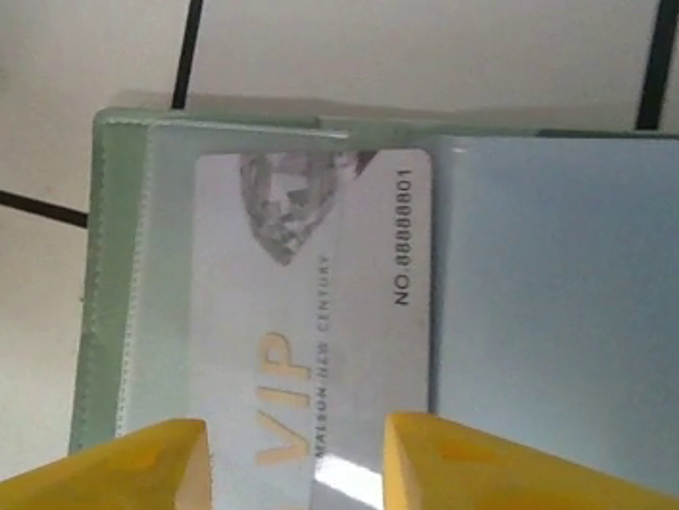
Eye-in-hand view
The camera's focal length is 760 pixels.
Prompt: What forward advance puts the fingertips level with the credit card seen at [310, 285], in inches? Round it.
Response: 2 inches.

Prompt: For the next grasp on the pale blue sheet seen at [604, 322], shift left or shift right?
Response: Right.

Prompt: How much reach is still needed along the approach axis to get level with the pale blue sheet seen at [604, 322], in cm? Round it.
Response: 3 centimetres.

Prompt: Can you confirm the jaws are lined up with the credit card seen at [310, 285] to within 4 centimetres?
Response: Yes.

